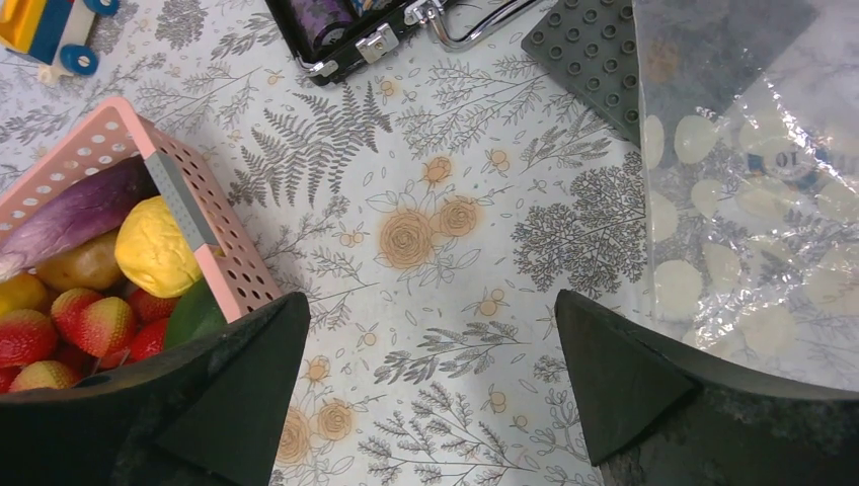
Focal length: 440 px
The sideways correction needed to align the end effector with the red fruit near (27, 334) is 0.271 meters to the left.
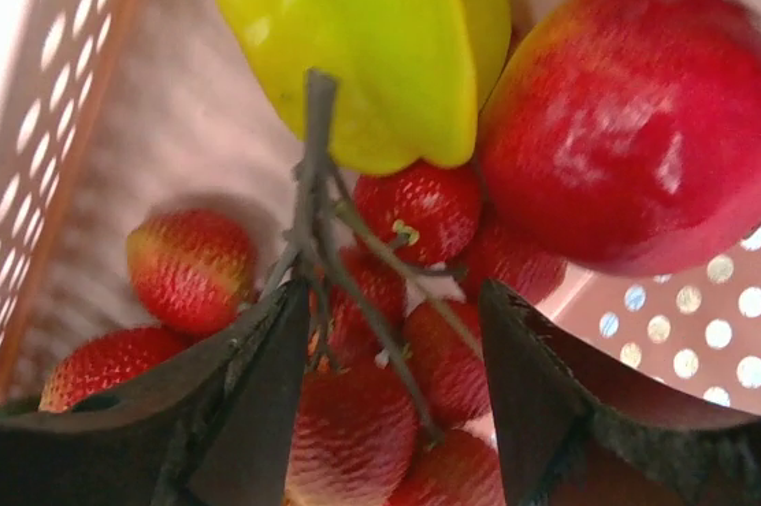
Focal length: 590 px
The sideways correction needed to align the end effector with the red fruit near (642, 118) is 0.051 meters to the right.
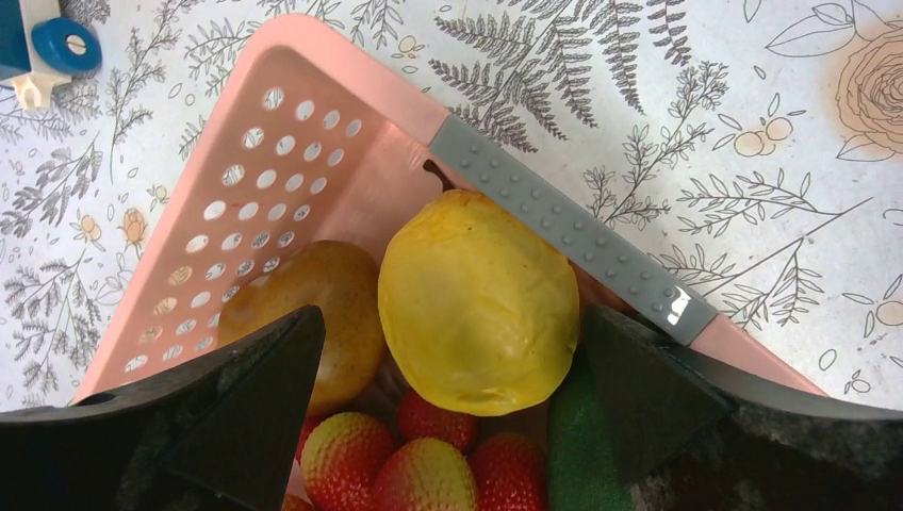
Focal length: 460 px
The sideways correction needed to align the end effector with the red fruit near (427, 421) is 0.010 meters to the left.
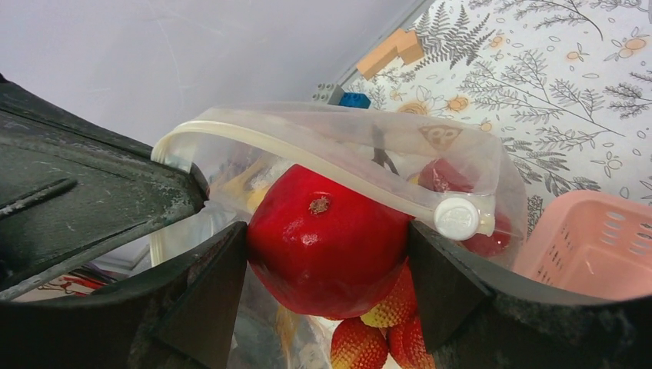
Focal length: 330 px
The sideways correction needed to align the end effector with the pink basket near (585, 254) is 0.189 meters to the right.
